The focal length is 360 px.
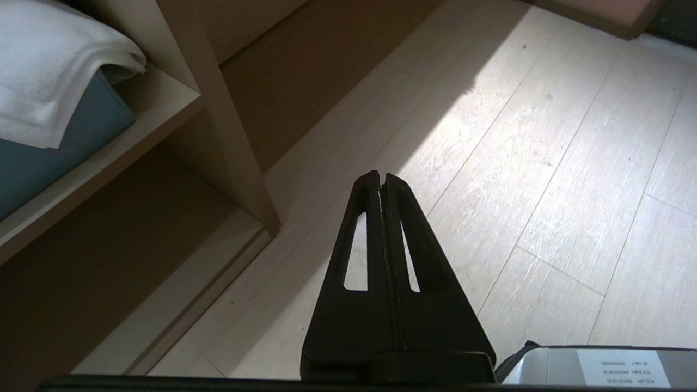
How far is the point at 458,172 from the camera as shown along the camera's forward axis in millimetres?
855

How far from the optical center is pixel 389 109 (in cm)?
95.3

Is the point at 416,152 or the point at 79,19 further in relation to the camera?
the point at 416,152

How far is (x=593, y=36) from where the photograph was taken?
43.04 inches

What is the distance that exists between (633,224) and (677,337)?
240mm

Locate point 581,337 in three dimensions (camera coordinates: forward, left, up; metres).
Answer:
(0.664, -0.442, -0.262)

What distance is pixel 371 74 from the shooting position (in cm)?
101.5

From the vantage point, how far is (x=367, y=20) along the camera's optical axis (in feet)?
3.72

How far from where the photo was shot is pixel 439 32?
110.1 centimetres

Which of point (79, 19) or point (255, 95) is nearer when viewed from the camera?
point (79, 19)

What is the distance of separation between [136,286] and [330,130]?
0.56m

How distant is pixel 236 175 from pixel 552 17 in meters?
1.15

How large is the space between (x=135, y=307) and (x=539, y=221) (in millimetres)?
839

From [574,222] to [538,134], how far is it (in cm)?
25.0

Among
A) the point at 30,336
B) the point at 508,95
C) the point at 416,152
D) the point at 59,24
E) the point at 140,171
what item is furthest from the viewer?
the point at 508,95

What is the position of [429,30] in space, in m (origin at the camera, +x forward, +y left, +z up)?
(1.104, -0.254, 0.526)

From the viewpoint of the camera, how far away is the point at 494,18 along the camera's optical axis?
113.5 cm

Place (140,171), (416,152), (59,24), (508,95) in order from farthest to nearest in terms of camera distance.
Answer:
(508,95)
(416,152)
(140,171)
(59,24)

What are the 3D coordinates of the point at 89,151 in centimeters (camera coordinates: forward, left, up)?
(36.7, 26.9, 5.0)

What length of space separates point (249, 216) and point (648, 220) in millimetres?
878

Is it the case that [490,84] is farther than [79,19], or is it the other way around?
[490,84]

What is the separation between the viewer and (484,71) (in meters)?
1.02

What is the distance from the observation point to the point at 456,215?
0.80m
